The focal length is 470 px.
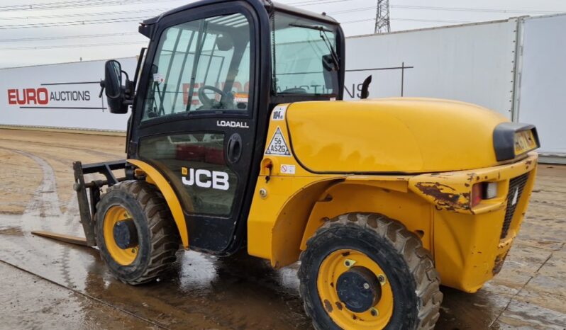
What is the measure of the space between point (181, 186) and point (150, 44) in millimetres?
1205

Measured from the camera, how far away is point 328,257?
2.85m

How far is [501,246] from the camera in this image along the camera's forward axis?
2816 mm

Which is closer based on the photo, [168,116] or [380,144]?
[380,144]

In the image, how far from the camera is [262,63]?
312 centimetres

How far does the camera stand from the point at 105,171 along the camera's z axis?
4656mm

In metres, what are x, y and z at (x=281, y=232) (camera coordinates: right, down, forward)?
(-0.01, 0.45, 3.14)

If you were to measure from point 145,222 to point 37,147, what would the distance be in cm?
1367

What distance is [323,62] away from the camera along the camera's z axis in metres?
3.86

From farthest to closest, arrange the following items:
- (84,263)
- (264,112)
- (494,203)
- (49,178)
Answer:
(49,178)
(84,263)
(264,112)
(494,203)

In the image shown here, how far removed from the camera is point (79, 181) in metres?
4.37

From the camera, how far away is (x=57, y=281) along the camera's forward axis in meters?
4.18

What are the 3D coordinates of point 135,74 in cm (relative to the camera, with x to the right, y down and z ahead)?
(-125, -78, 398)

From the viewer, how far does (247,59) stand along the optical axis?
10.6ft

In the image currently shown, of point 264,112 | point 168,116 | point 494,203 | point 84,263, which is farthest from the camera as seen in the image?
point 84,263

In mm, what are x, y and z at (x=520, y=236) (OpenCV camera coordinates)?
(2702, 812, 5336)

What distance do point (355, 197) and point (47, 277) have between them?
3001 millimetres

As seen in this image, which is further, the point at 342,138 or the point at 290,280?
the point at 290,280

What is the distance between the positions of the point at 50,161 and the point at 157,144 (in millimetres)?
9793

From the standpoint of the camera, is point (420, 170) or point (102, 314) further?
point (102, 314)

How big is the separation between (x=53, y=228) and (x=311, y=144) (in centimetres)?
450

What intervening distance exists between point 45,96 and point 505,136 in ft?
73.4

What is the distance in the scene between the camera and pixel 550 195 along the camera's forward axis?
7.36 m
